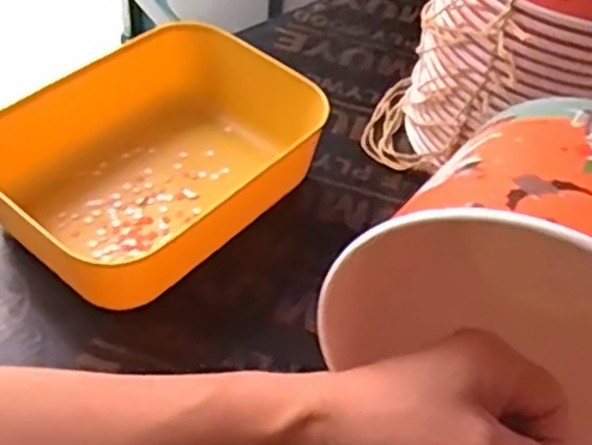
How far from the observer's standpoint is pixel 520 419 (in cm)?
32.1

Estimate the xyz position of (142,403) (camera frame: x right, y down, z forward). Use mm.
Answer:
(-62, 73, 298)

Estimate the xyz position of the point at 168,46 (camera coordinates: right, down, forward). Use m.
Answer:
(-0.085, -0.117, 0.487)

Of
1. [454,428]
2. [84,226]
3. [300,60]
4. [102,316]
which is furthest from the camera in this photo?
[300,60]

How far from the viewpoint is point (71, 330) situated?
15.45 inches

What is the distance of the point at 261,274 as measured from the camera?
0.427 m

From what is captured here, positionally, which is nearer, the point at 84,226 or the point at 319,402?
the point at 319,402

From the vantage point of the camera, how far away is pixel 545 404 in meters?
0.322

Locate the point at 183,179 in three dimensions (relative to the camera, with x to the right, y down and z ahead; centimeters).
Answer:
(-7.3, -2.8, 47.5)

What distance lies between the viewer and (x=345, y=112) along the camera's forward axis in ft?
1.779

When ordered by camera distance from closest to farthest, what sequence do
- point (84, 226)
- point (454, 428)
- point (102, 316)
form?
point (454, 428), point (102, 316), point (84, 226)

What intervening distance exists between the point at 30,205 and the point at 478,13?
0.932 ft

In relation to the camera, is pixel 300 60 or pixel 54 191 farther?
pixel 300 60

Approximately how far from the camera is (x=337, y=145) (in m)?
0.514

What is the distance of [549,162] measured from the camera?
0.989 feet

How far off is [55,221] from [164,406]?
0.184 meters

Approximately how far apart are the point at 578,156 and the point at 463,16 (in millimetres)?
145

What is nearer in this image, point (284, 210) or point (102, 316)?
point (102, 316)

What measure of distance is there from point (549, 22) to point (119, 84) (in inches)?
10.40

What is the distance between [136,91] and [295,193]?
12.7 centimetres

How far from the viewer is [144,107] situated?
0.492 metres

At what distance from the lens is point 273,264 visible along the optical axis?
0.432 metres
